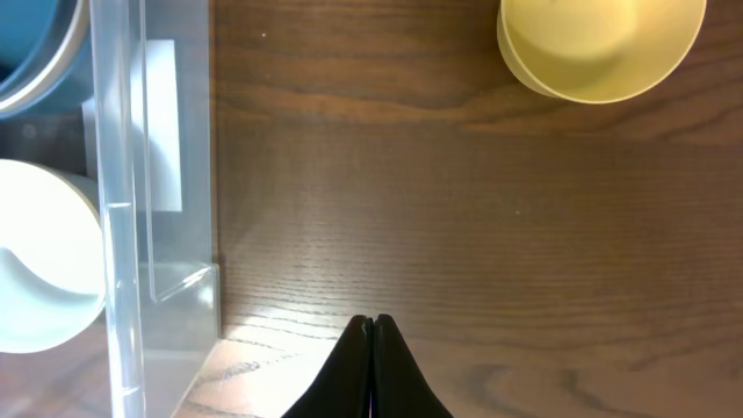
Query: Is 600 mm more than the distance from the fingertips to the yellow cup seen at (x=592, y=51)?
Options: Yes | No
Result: Yes
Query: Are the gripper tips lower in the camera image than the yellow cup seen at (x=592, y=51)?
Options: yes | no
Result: yes
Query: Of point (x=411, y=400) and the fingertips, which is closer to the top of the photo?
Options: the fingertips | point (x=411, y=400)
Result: the fingertips
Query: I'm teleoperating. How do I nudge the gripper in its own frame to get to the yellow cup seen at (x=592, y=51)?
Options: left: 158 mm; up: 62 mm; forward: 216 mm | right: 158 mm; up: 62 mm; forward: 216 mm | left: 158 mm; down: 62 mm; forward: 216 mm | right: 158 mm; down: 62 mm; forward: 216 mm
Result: right: 158 mm; up: 62 mm; forward: 216 mm
